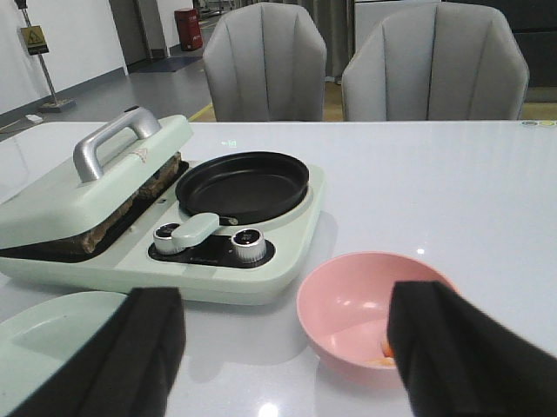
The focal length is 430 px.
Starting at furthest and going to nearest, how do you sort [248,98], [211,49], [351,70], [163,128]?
1. [248,98]
2. [211,49]
3. [351,70]
4. [163,128]

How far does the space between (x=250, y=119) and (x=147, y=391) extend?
70.55 inches

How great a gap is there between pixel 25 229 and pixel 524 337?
18.67 inches

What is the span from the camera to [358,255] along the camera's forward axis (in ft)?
1.326

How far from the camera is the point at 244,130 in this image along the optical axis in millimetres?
908

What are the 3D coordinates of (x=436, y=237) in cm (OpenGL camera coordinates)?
(19.1, -4.7, -51.3)

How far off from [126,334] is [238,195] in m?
0.451

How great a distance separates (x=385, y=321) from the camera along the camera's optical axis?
1.294 feet

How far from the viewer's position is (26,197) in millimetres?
470

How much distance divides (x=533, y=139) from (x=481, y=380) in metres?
0.771

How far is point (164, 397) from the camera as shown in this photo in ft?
0.297

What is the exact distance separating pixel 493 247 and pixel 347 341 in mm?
223

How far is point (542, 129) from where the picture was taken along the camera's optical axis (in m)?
0.753

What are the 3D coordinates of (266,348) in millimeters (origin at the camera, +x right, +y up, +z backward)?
(-9, -137, -390)

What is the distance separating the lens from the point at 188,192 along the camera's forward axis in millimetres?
534

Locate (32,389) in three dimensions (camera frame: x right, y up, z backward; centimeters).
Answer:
(-20.9, -16.5, -37.1)

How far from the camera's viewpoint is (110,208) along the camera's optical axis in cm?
42.7

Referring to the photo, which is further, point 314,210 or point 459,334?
point 314,210

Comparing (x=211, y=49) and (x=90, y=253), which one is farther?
(x=211, y=49)

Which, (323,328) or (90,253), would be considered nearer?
(323,328)

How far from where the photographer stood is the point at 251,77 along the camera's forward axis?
1763 millimetres

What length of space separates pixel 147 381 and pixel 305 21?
5.717 ft

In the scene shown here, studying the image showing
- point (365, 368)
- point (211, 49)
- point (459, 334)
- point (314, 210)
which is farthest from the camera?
point (211, 49)
